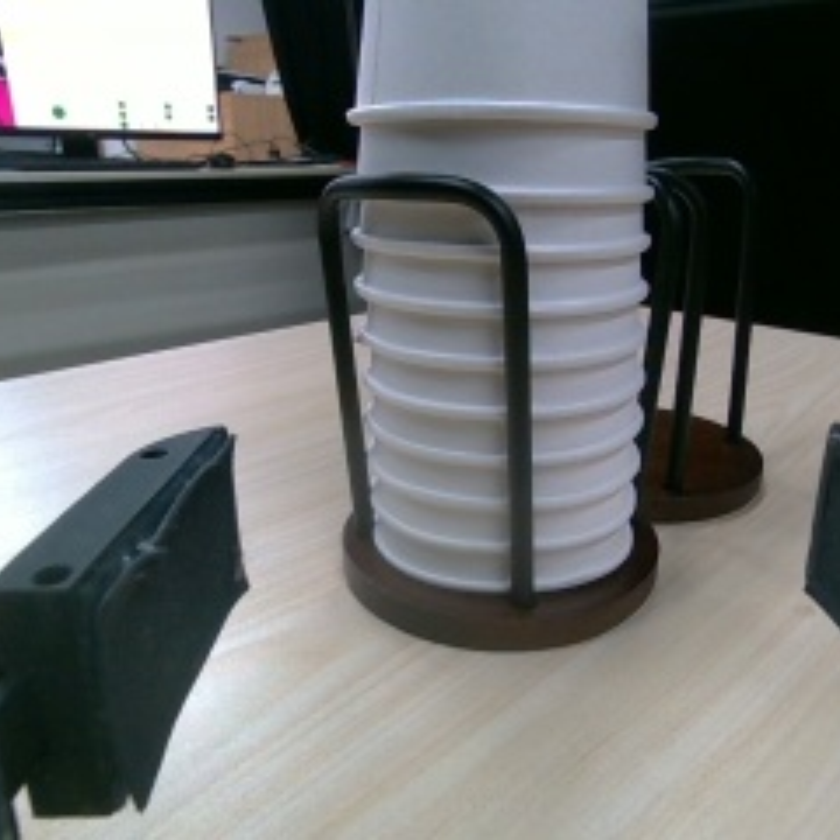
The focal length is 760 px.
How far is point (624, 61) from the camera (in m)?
0.19
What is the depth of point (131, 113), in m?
1.72
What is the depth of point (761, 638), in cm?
22.3
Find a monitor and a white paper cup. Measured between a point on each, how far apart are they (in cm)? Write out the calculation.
Monitor: at (78, 71), depth ≈ 161.7 cm
White paper cup: at (470, 47), depth ≈ 18.0 cm
Offset across the image ≈ 104.1 cm
Depth offset = 161.7 - 18.0 = 143.7 cm
Distance = √(offset across the image² + depth offset²) = √(104.1² + 143.7²) = 177.4 cm
